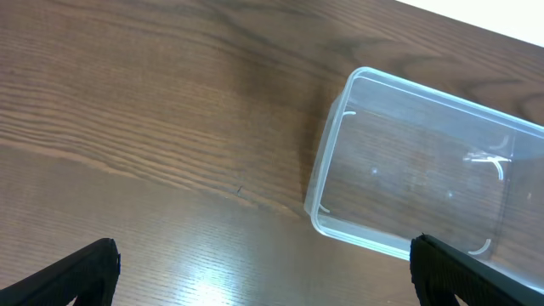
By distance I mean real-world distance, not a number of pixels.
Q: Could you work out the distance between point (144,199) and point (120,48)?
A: 207 mm
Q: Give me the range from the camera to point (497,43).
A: 431 mm
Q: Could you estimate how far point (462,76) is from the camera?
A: 420 mm
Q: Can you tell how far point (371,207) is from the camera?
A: 388 mm
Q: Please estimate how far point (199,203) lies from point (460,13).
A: 472 mm
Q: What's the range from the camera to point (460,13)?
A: 412 mm
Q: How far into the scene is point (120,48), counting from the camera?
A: 370 mm
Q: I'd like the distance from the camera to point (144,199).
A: 357 mm
